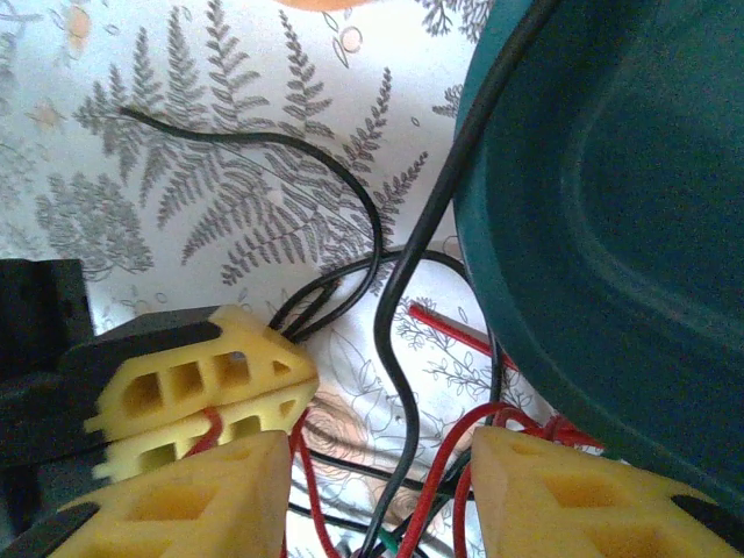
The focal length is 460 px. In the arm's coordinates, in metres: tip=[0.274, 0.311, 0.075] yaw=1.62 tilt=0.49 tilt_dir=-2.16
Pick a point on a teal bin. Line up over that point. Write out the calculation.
Teal bin: pixel (600, 198)
Where the gripper would land: (451, 359)
Error right in the image ≈ 0.042 m
Error up in the image ≈ 0.051 m
Image right, in the arm's axes = (cos(yaw), sin(yaw)) = (cos(1.62), sin(1.62)) = (-0.049, 0.999)
Image up, in the arm's axes = (-sin(yaw), cos(yaw)) = (-0.999, -0.049)
Move = error right × image right + error up × image up = 0.042 × (-0.049, 0.999) + 0.051 × (-0.999, -0.049) = (-0.053, 0.039) m
Goal = tip + move = (0.274, 0.311) + (-0.053, 0.039) = (0.221, 0.350) m
Length of the move = √((-0.053)² + 0.039²) = 0.066 m
Lined up before the move (within 0.02 m)? 0.066 ≥ 0.02, so no
